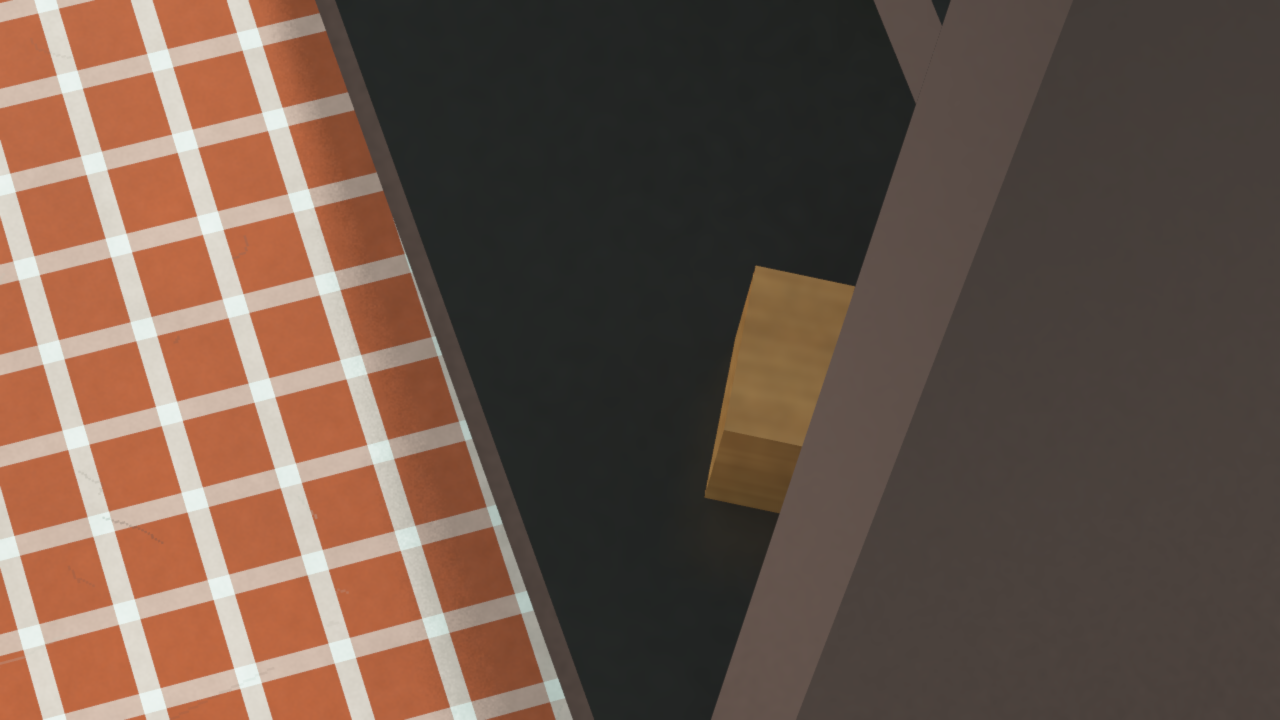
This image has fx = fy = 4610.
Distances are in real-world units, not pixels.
The distance from point [629, 39] to point [303, 665] is 0.126 m.
The distance between the lens and point [117, 464] is 0.793 m.
Point [303, 665] has a depth from the camera of 0.782 m.
The distance from the camera to point [1155, 280] is 0.510 m.
Between point [859, 497] and point [629, 39], the one closer to the camera is point [859, 497].
